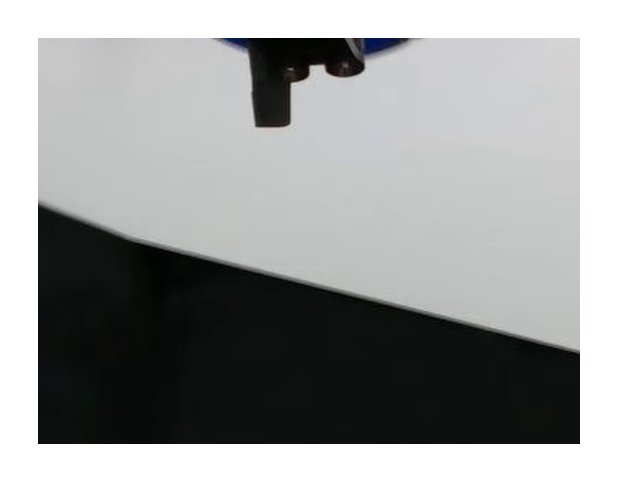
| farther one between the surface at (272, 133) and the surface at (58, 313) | surface at (58, 313) |
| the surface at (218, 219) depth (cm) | 38.9 |
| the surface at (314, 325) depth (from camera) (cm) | 44.2 |
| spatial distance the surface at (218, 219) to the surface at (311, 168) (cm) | 6.7 |
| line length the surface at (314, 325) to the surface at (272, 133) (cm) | 15.0 |
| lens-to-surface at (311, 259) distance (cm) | 42.0 |
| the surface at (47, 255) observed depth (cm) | 38.4 |
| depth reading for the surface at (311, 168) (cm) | 34.1 |
